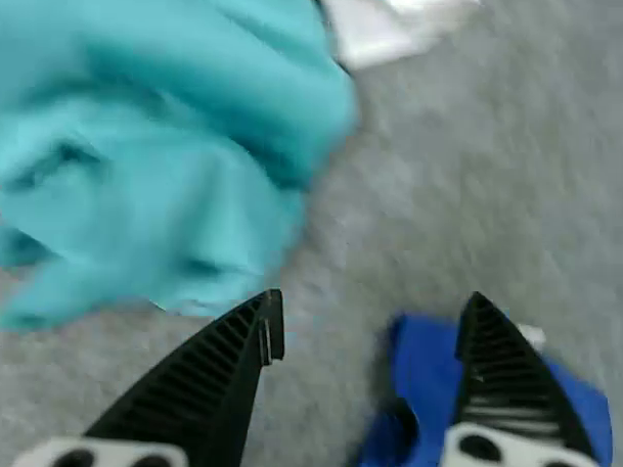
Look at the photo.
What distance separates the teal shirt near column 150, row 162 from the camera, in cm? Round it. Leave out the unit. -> 18
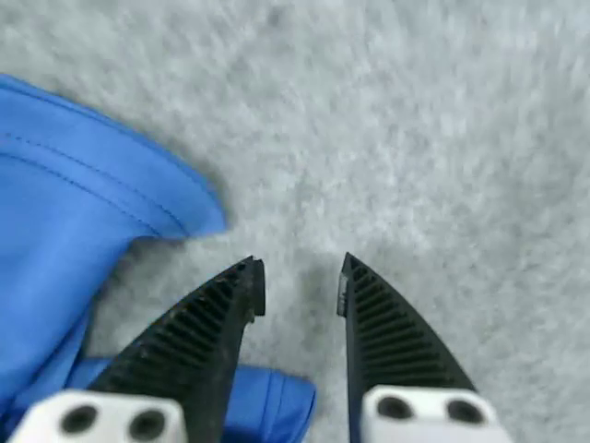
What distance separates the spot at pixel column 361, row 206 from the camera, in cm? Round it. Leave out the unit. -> 14
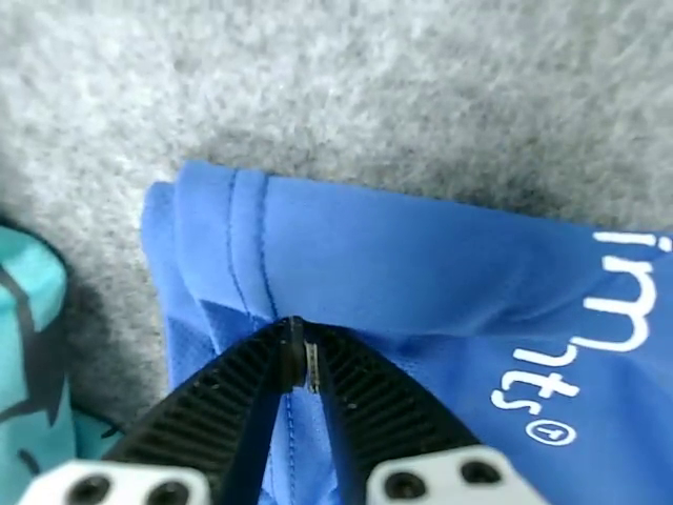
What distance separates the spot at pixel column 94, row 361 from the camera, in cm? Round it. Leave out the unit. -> 13
